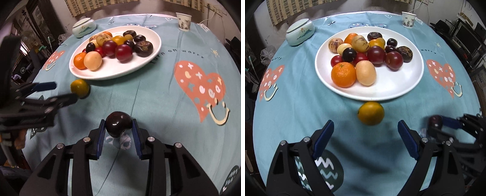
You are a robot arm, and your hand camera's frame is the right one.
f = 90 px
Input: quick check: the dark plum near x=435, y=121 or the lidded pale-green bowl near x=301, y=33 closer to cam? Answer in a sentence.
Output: That would be the dark plum.
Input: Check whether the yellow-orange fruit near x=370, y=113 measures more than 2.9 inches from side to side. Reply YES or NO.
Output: NO
